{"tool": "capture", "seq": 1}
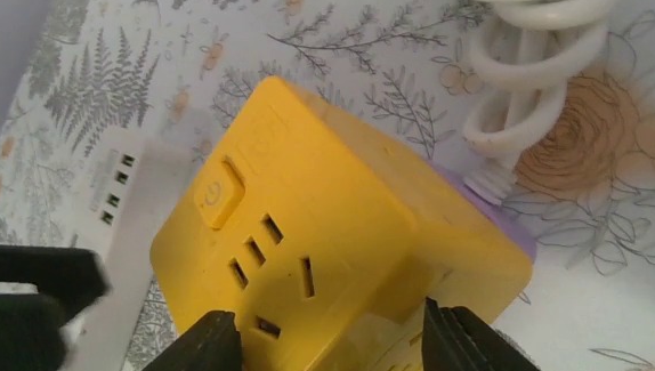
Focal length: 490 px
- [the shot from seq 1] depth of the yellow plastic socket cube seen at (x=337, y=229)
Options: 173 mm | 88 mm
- 88 mm
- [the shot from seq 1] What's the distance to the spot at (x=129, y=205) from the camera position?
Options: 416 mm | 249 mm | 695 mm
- 249 mm
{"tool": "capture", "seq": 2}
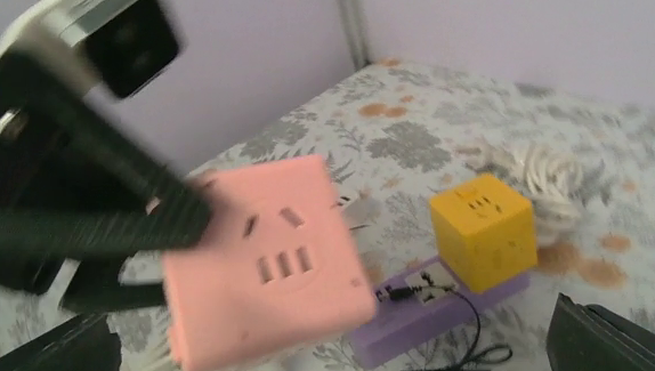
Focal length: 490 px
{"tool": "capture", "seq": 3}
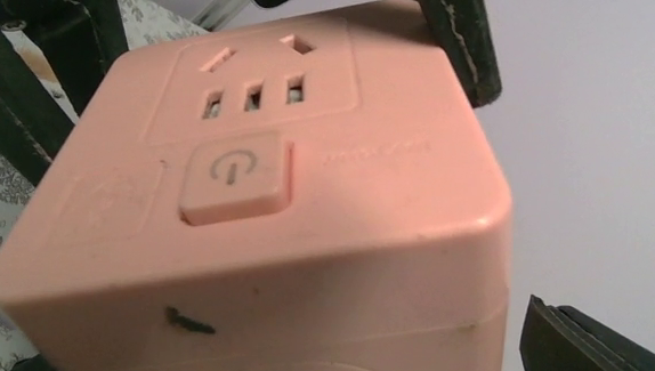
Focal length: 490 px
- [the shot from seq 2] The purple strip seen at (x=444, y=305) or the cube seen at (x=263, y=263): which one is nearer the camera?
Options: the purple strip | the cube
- the cube
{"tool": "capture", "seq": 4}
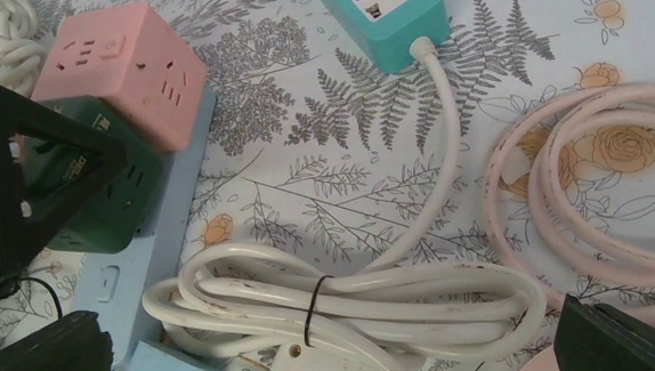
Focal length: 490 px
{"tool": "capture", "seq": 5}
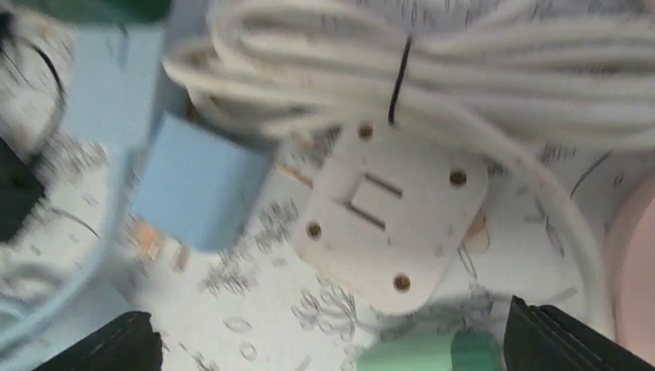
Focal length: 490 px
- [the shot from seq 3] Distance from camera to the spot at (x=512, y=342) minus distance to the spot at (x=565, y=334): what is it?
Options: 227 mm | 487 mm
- 487 mm
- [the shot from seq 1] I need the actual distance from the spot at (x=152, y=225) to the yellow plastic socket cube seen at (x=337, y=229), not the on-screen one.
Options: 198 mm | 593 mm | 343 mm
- 198 mm
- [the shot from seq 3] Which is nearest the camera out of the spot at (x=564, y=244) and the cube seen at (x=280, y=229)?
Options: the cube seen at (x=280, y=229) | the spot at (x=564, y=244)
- the cube seen at (x=280, y=229)
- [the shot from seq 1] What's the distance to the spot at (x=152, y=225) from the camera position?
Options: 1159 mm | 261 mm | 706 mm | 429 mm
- 261 mm
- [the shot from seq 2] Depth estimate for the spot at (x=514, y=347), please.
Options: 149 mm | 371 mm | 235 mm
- 371 mm
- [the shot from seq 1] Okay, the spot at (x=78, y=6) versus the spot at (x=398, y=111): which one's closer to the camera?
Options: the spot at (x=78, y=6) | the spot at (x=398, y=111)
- the spot at (x=398, y=111)
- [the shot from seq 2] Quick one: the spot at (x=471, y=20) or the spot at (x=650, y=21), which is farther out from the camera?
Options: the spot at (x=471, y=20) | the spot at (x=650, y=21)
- the spot at (x=471, y=20)
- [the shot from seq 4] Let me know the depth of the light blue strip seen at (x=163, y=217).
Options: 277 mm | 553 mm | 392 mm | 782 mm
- 277 mm
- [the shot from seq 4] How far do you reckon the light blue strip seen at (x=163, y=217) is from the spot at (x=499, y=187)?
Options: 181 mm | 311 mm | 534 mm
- 181 mm
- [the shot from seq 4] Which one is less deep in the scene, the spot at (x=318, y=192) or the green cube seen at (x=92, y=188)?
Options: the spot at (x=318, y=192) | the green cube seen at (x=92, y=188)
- the green cube seen at (x=92, y=188)
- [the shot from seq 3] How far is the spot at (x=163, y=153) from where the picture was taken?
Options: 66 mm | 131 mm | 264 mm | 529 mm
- 66 mm
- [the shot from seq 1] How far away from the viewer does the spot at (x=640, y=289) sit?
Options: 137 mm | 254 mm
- 137 mm
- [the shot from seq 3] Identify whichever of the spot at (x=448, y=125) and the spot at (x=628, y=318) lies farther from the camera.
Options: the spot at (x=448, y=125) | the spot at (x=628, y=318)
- the spot at (x=628, y=318)
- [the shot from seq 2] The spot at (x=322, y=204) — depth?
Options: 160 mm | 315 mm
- 160 mm
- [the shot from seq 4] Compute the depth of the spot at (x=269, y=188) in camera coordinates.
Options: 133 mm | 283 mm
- 283 mm
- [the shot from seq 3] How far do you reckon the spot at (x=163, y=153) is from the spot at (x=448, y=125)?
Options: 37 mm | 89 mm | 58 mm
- 37 mm
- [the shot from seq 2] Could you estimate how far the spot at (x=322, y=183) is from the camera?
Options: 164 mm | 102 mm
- 164 mm
